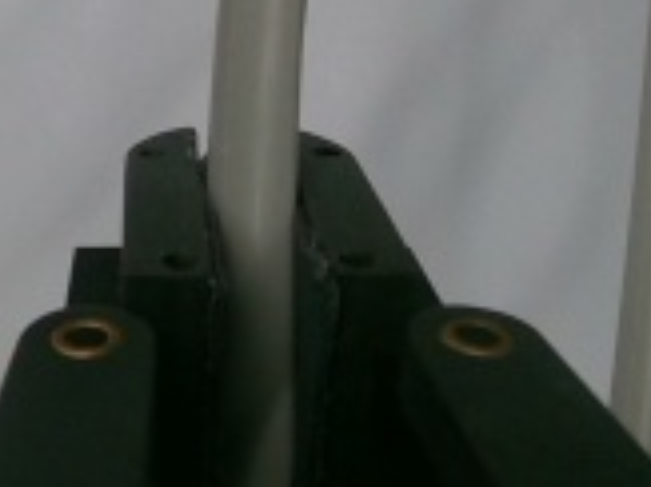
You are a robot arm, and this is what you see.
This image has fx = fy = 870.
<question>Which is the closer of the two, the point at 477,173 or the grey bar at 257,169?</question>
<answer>the grey bar at 257,169</answer>
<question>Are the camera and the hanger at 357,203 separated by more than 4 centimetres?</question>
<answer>no hanger visible</answer>
